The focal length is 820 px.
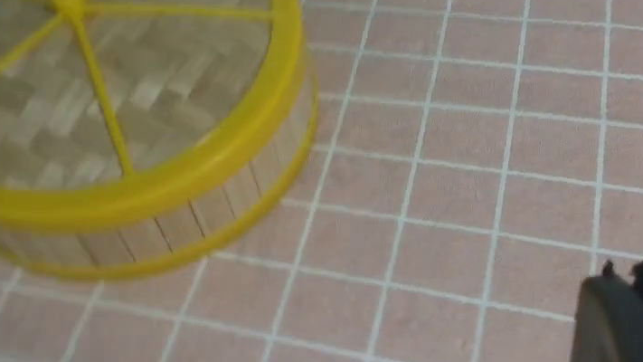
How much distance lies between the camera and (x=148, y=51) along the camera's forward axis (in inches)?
15.96

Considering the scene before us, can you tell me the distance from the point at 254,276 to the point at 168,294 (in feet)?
0.151

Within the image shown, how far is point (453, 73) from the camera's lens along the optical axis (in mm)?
493

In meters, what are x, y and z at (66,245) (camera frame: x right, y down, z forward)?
(-0.125, 0.032, 0.403)

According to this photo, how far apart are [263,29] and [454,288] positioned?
163mm

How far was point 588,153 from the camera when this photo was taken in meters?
0.448

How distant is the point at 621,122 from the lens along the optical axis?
1.499ft

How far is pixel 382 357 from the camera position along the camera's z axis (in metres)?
0.398

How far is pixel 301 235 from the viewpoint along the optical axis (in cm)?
44.2

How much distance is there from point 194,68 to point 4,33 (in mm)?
108

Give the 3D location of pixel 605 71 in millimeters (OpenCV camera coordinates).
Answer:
(165, -64, 479)

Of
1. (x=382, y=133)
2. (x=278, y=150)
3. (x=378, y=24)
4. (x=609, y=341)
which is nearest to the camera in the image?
(x=609, y=341)

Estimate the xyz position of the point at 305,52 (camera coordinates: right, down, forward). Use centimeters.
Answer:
(-0.9, -7.0, 44.1)

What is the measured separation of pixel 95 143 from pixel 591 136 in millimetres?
264

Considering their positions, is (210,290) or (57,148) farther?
(210,290)

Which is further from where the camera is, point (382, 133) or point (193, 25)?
point (382, 133)

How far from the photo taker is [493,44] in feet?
1.644

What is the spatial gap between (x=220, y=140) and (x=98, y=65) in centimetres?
7.5

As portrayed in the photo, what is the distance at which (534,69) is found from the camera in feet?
1.597

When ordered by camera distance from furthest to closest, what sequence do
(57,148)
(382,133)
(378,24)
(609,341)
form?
(378,24) > (382,133) > (57,148) > (609,341)

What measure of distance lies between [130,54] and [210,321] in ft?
0.462

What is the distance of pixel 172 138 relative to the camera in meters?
0.386

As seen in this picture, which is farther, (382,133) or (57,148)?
(382,133)
